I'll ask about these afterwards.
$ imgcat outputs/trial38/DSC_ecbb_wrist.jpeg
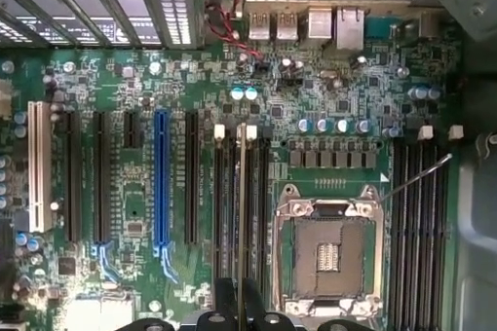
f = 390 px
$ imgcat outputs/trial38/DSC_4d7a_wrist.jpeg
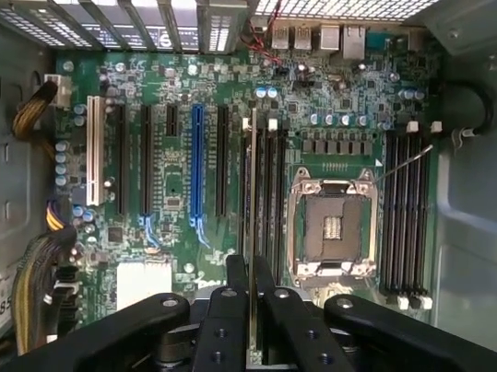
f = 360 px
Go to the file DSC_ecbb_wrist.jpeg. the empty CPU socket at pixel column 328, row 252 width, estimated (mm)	48
